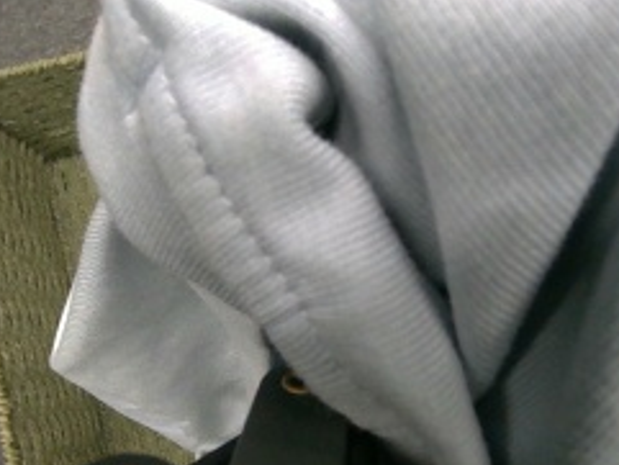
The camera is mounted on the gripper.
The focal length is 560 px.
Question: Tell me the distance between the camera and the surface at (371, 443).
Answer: 0.073 meters.

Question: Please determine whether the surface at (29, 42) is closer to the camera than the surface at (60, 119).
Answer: No.

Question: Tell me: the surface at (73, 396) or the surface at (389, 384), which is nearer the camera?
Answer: The surface at (389, 384).

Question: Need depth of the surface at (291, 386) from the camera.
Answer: 0.079 meters.

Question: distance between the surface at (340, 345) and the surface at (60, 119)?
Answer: 0.397 meters.

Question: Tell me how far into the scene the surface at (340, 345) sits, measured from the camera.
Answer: 0.065 meters.

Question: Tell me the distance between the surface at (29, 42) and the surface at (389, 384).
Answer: 1.383 meters.

